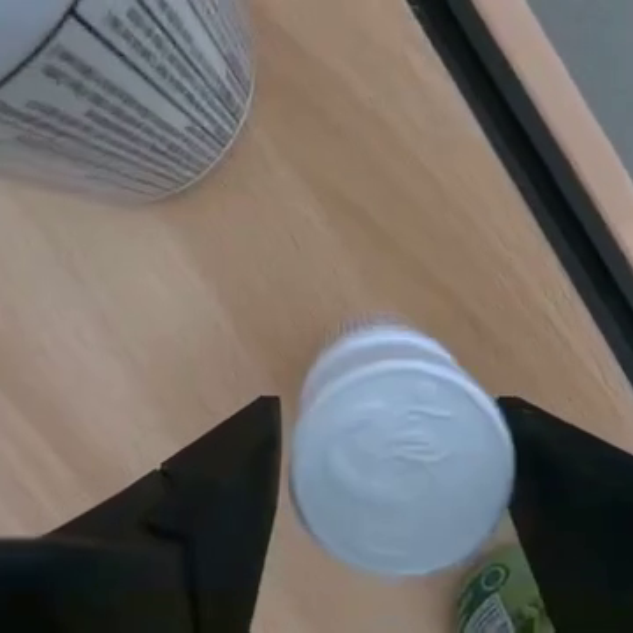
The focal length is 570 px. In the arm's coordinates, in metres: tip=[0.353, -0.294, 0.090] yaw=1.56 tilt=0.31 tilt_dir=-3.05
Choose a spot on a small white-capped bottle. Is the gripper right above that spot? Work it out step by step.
Small white-capped bottle: pixel (398, 466)
Going straight down, the gripper lands at: (393, 418)
Offset right in the picture: about 0.000 m
Offset up in the picture: about -0.002 m
Picture right, in the arm's axes = (cos(yaw), sin(yaw)) = (cos(1.56), sin(1.56)) = (0.011, 1.000)
Picture up, in the arm's axes = (-sin(yaw), cos(yaw)) = (-1.000, 0.011)
Move = offset right * picture right + offset up * picture up = 0.000 * (0.011, 1.000) + (-0.002) * (-1.000, 0.011) = (0.002, 0.000) m
New position = tip + move = (0.353, -0.294) + (0.002, 0.000) = (0.355, -0.294) m
Distance to move = sqrt(0.002^2 + 0.000^2) = 0.002 m
Lined up (within 0.02 m)? 0.002 < 0.02, so yes
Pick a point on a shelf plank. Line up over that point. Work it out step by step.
Shelf plank: pixel (46, 352)
Going straight down, the gripper lands at: (393, 418)
Offset right in the picture: about -0.090 m
Offset up in the picture: about 0.007 m
Picture right, in the arm's axes = (cos(yaw), sin(yaw)) = (cos(1.56), sin(1.56)) = (0.011, 1.000)
Picture up, in the arm's axes = (-sin(yaw), cos(yaw)) = (-1.000, 0.011)
Move = offset right * picture right + offset up * picture up = -0.090 * (0.011, 1.000) + 0.007 * (-1.000, 0.011) = (-0.008, -0.090) m
New position = tip + move = (0.353, -0.294) + (-0.008, -0.090) = (0.345, -0.384) m
Distance to move = sqrt((-0.008)^2 + (-0.090)^2) = 0.090 m
Lined up to begin with (within 0.02 m)? 0.090 >= 0.02, so no
